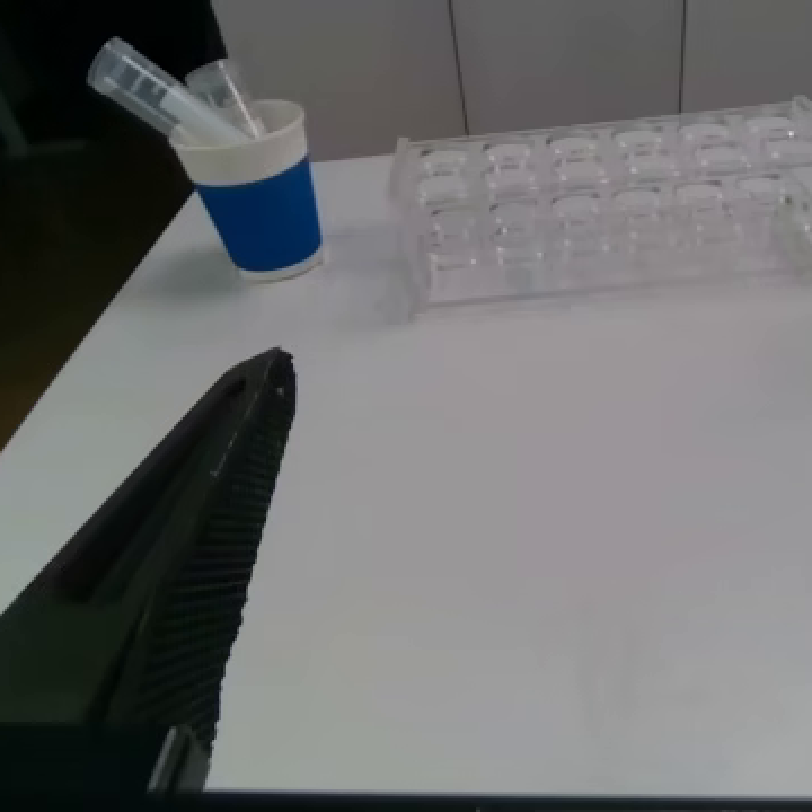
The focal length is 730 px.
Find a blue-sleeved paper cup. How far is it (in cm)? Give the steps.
Position in the image: (249, 177)
Edges: (243, 145), (288, 277)
Span in the image = √((288 − 243)² + (277 − 145)²) = 139 px
Real span ≈ 8.5 cm
Depth = focal length × real span ÷ span in the image = 730 × 8.5 ÷ 139 = 44.6 cm
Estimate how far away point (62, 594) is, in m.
0.075
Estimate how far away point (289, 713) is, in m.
0.244
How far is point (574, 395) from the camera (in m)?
0.352
